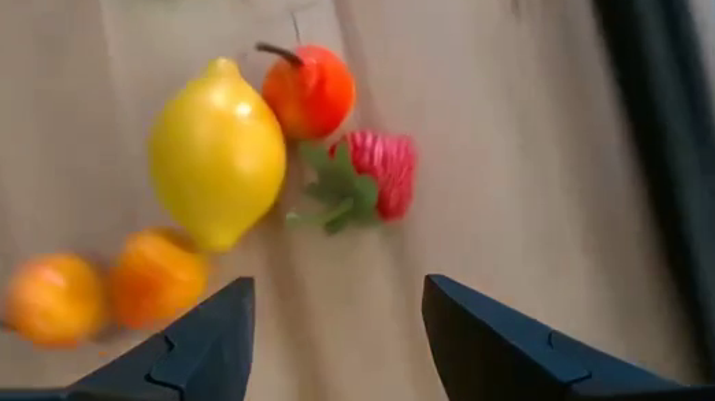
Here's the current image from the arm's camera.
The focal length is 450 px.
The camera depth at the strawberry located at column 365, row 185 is 14.6 cm.
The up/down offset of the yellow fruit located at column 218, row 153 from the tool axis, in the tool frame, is 2.7 cm up.
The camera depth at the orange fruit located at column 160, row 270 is 13.9 cm.
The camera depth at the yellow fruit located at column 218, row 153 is 13.1 cm.
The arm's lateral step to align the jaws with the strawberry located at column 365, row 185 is 0.9 cm to the right.
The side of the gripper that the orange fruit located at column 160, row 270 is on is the left.
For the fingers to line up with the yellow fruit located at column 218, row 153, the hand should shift 3.6 cm to the left.
